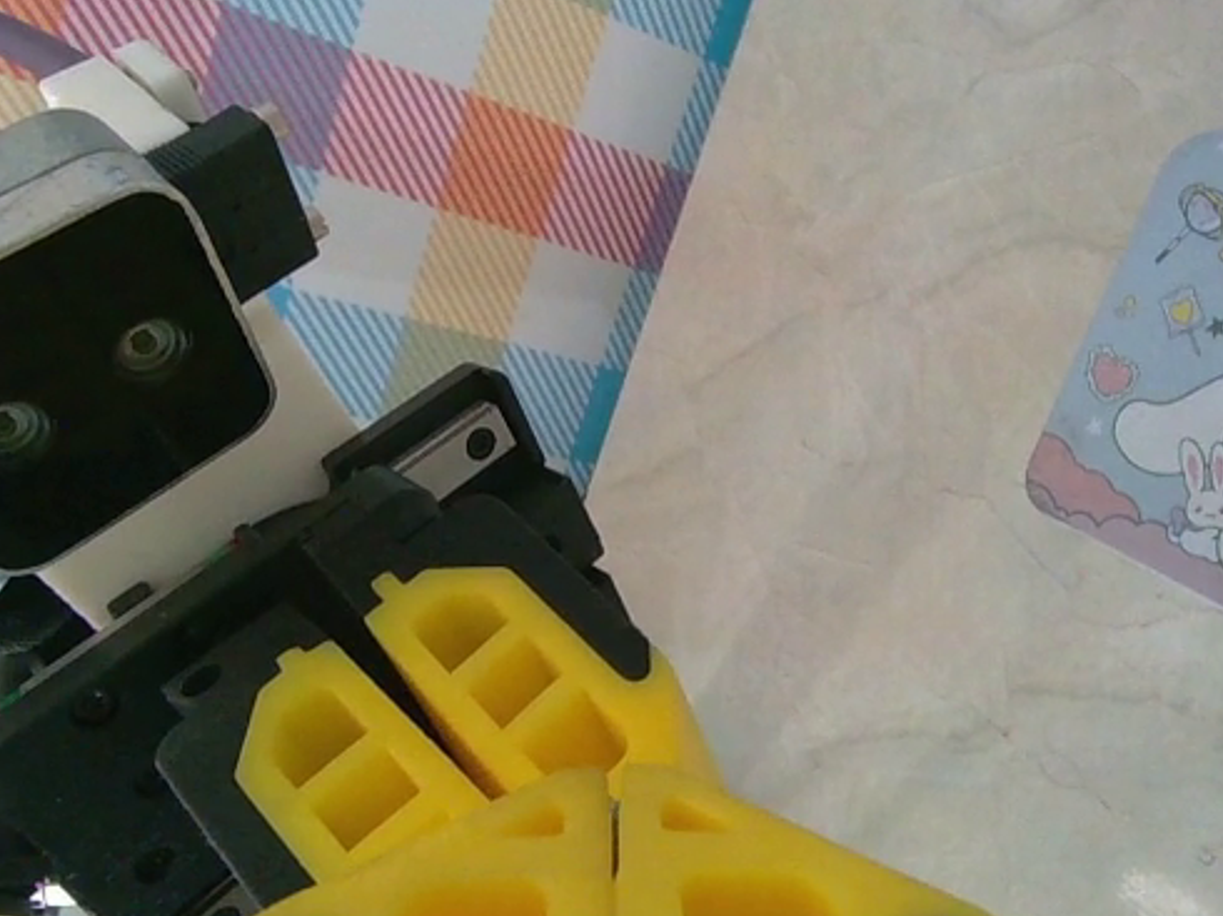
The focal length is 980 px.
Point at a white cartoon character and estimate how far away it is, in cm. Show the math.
Position in the image: (1204, 517)
Endpoints: (1198, 556), (1211, 447)
Size in pixels = √((1211 - 1198)² + (556 - 447)²) = 110 px
Actual size ≈ 3.2 cm
Depth = focal length × actual size / size in pixels = 980 × 3.2 / 110 = 28.5 cm
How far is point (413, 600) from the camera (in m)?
0.132
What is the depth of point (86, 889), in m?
0.139
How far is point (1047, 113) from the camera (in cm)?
44.9
